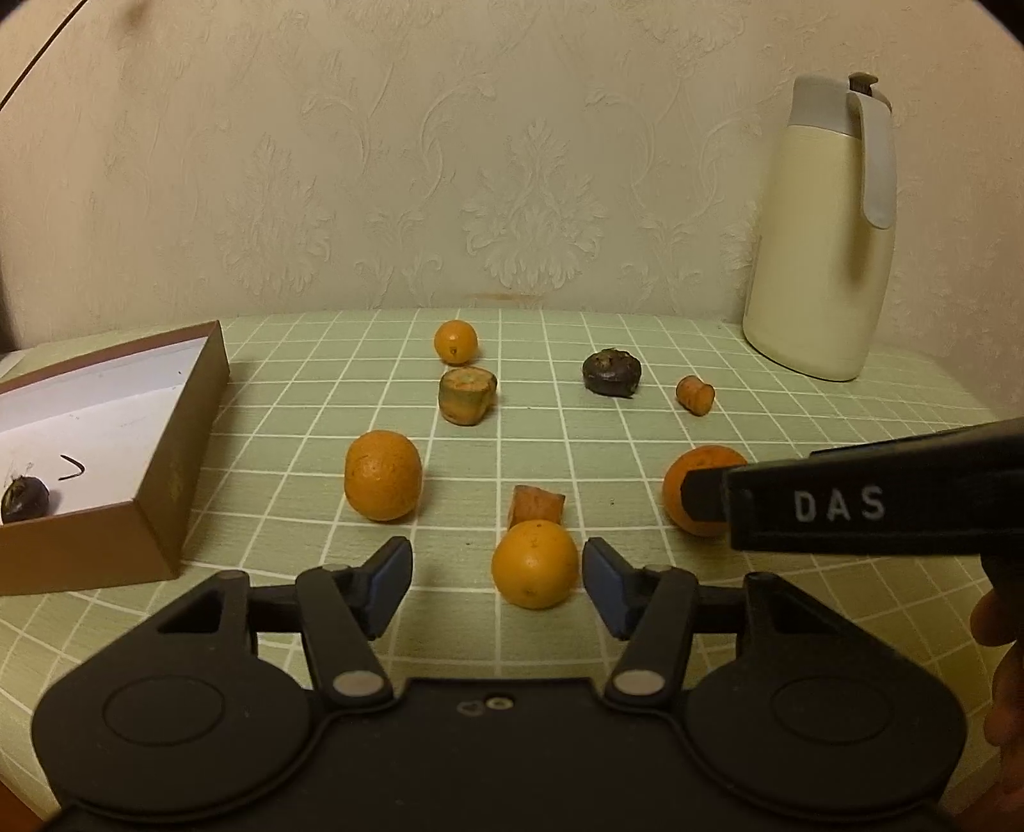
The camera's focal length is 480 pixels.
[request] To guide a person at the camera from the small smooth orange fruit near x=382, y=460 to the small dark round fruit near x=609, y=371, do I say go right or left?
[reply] right
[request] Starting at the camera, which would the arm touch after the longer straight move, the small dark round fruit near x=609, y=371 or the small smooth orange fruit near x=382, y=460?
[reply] the small dark round fruit
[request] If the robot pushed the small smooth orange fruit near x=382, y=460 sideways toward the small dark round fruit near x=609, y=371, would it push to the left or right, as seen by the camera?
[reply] right
